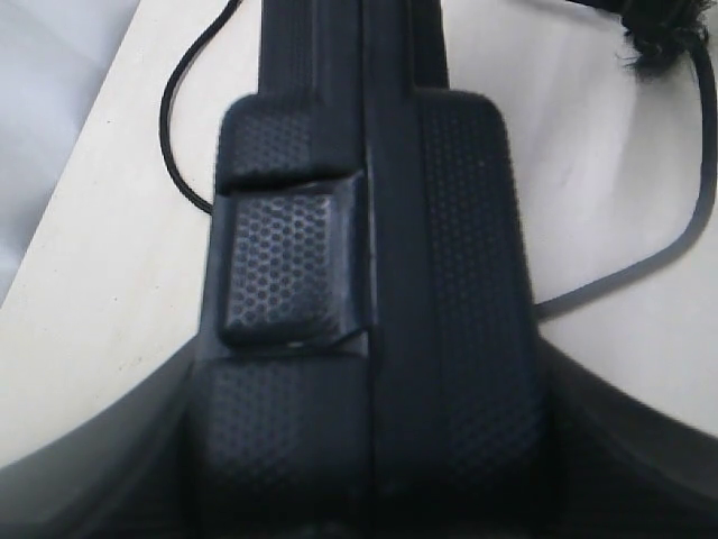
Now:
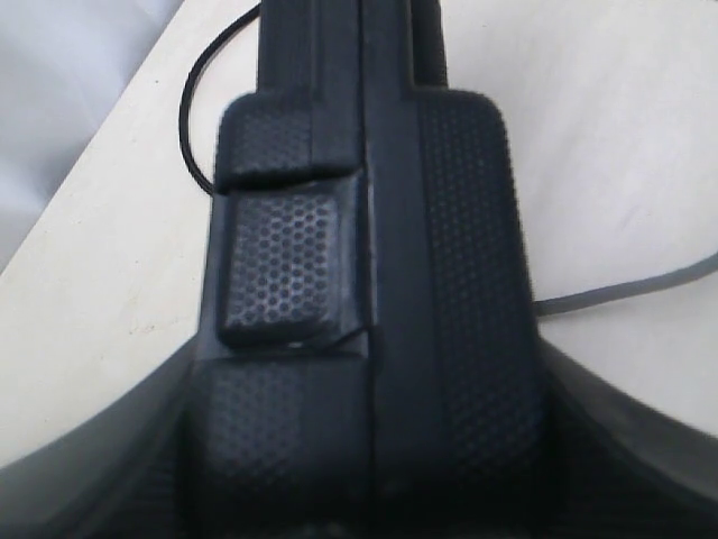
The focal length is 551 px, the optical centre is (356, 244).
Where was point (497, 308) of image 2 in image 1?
moved
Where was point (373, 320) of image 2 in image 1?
moved
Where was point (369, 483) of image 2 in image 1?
moved
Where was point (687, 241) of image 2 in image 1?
[621, 193]
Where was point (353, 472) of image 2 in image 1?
moved
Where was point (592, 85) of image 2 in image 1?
[516, 60]
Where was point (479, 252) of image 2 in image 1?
moved
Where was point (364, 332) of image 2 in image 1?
moved
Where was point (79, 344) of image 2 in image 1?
[72, 387]
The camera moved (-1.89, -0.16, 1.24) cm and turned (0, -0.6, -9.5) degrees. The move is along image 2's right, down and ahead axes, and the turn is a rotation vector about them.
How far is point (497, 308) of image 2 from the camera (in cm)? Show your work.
Same point in image 1: it moved, so can't triangulate
Depth ≈ 9.7 cm
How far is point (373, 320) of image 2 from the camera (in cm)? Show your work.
Same point in image 1: it moved, so can't triangulate
Depth ≈ 9.6 cm
